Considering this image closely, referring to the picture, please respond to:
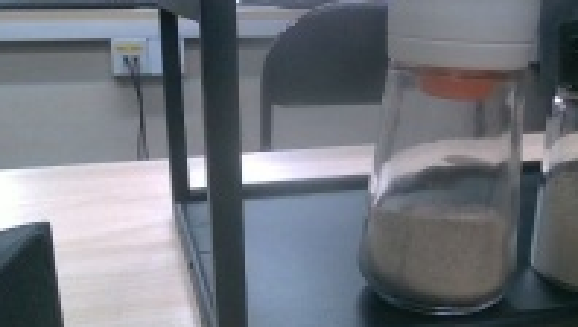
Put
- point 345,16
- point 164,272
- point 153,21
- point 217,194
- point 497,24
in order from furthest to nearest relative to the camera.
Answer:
point 153,21
point 345,16
point 164,272
point 497,24
point 217,194

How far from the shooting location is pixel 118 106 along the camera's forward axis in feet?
5.32

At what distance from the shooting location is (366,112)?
1.80 m

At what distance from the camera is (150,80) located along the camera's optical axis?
1625mm

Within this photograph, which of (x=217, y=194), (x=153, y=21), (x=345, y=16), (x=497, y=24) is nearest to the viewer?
(x=217, y=194)

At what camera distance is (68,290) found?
0.38 m

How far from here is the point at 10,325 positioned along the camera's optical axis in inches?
3.21

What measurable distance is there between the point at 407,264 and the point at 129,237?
22.9cm

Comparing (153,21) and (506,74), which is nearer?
(506,74)

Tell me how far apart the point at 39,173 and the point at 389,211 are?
1.431ft

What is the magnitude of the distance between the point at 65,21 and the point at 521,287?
1.41m

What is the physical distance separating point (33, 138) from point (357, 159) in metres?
1.17

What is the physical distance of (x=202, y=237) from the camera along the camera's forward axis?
1.375 ft

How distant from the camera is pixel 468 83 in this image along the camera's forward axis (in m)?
0.30

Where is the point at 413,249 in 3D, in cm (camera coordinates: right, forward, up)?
(6.2, 31.4, -4.3)

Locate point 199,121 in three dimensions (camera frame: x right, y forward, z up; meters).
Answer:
(-0.234, 1.693, 0.109)

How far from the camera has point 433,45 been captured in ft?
0.96

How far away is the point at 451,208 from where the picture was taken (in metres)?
0.31

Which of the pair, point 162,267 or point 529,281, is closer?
point 529,281

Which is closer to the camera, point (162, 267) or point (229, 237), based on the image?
point (229, 237)

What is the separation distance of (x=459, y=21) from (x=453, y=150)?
0.06 m

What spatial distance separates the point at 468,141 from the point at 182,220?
0.22 meters

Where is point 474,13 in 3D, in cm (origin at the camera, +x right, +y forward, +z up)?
(8.2, 28.4, 6.6)
